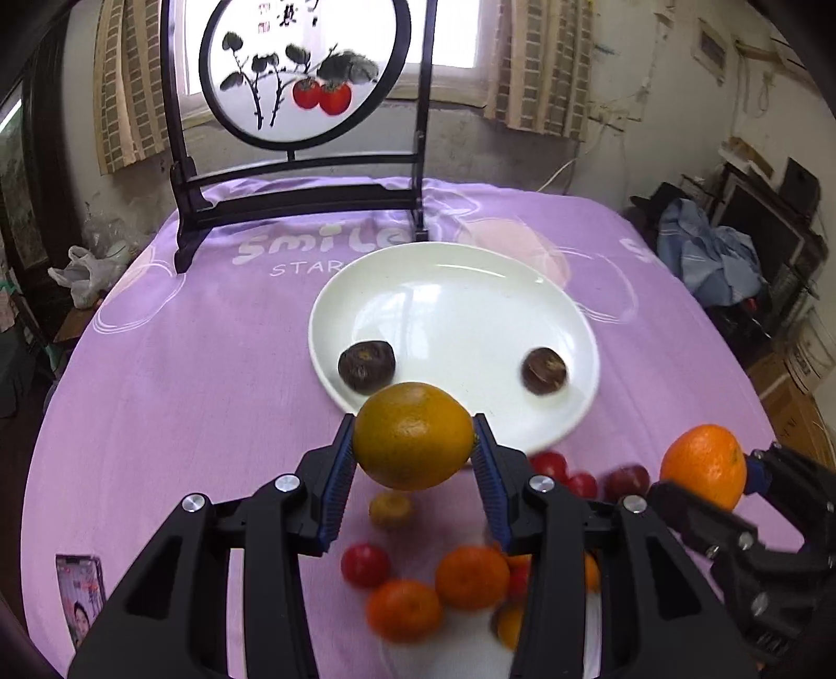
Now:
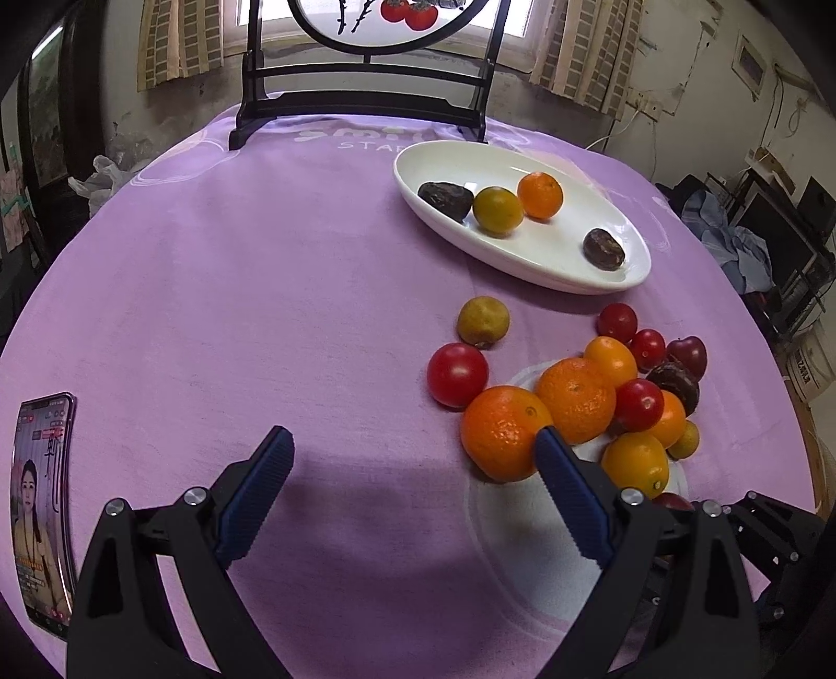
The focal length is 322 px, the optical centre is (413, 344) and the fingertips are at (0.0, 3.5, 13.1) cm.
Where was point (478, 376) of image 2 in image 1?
[381, 570]
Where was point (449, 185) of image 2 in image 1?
[368, 345]
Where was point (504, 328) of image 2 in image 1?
[411, 514]
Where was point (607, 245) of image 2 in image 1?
[545, 370]
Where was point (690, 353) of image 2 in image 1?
[630, 484]
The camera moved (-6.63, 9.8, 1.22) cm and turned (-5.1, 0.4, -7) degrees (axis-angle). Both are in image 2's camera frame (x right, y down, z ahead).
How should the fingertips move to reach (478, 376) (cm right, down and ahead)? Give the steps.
Match in image 1: (381, 570)
Lens distortion: too large to triangulate
Estimated depth ≈ 14.4 cm
Right of the camera = (x − centre x) × depth ÷ focal length = (478 − 413) × 14.4 ÷ 322 = 2.9 cm
Down from the camera = (y − centre y) × depth ÷ focal length = (376 − 344) × 14.4 ÷ 322 = 1.4 cm
From the fingertips = (right, down, depth) − fingertips = (2.9, 1.4, 14.4) − (0.0, 3.5, 13.1) = (2.9, -2.1, 1.3) cm
Would the fingertips close on that exact spot? no
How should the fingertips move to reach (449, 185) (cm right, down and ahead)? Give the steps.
Match in image 1: (368, 345)
Lens distortion: too large to triangulate
Estimated depth ≈ 23.7 cm
Right of the camera ≈ 2.9 cm
Down from the camera ≈ -12.9 cm
From the fingertips = (right, down, depth) − fingertips = (2.9, -12.9, 23.7) − (0.0, 3.5, 13.1) = (2.9, -16.4, 10.6) cm
Would the fingertips close on that exact spot? no
